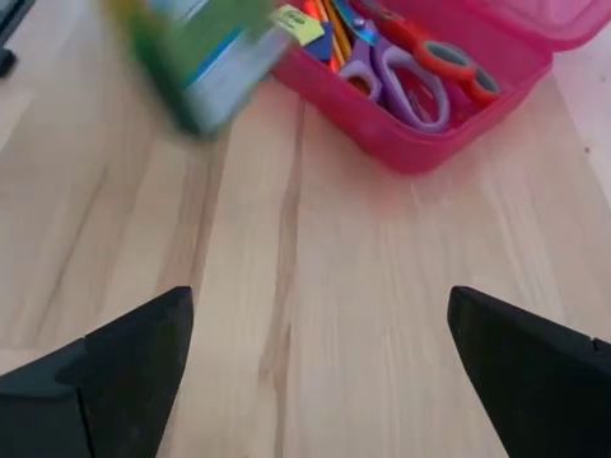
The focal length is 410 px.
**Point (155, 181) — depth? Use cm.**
24.0 centimeters, roughly.

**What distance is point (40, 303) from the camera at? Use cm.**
I'd say 19.5 centimeters.

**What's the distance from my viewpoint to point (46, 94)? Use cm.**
Depth: 27.1 centimeters.

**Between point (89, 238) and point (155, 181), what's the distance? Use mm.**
The distance is about 50 millimeters.

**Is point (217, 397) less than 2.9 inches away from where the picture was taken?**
Nope.

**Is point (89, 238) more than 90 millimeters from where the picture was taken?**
Yep.

